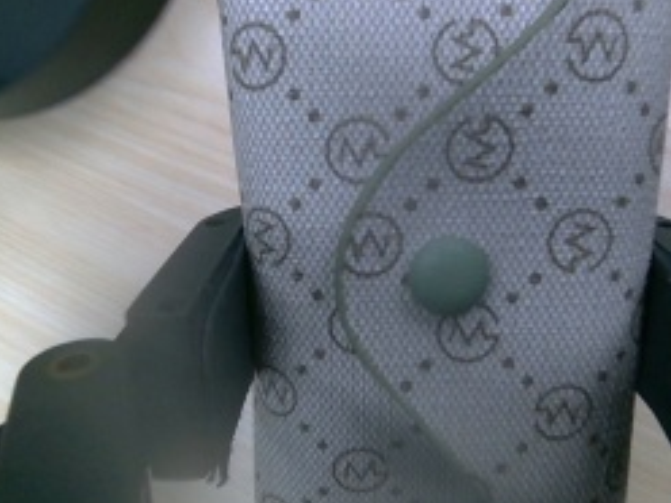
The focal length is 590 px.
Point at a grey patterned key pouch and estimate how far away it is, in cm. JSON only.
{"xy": [450, 71], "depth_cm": 7.0}
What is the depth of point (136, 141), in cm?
17.4
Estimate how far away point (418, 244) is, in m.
0.076
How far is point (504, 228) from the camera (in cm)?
7.5
